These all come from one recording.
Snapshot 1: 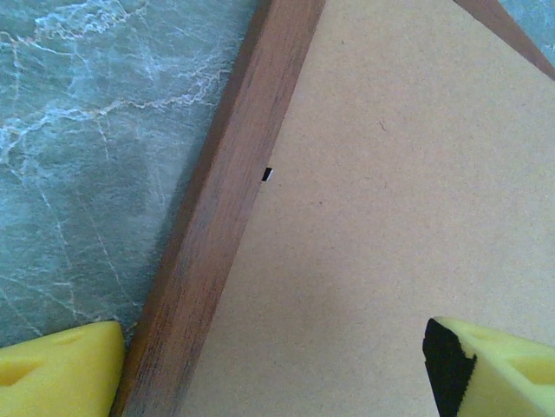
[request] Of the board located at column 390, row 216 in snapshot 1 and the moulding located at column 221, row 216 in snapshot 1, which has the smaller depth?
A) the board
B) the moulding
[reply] B) the moulding
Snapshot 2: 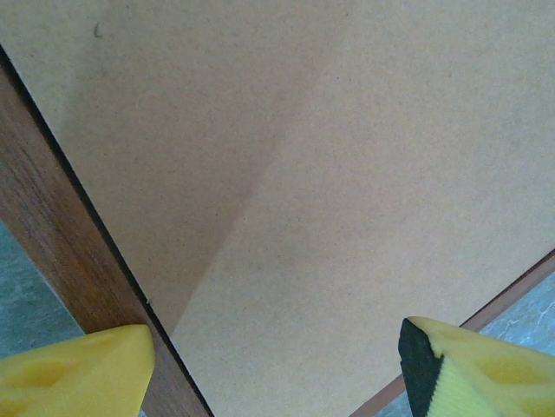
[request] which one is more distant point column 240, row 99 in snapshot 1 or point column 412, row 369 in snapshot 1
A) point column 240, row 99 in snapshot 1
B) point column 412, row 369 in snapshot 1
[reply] B) point column 412, row 369 in snapshot 1
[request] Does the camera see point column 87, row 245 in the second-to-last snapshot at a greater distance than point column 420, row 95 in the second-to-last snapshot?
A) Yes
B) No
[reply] B) No
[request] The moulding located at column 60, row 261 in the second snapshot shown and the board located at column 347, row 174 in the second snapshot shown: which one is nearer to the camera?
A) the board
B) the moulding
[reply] B) the moulding
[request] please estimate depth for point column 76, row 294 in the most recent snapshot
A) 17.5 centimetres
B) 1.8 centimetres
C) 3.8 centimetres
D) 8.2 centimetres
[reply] D) 8.2 centimetres
